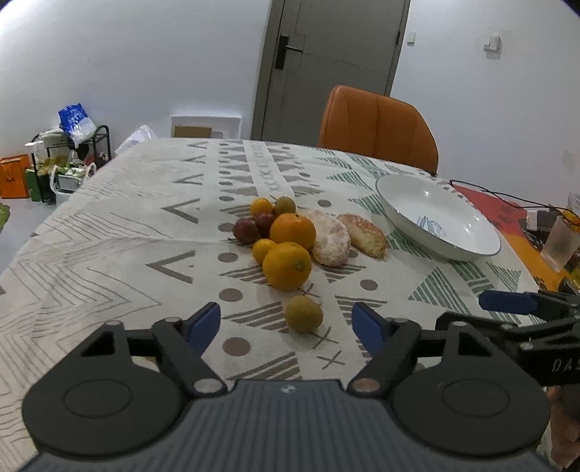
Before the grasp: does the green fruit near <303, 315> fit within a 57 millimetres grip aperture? yes
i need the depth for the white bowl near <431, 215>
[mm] 384 millimetres
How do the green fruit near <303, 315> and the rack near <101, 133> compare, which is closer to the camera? the green fruit
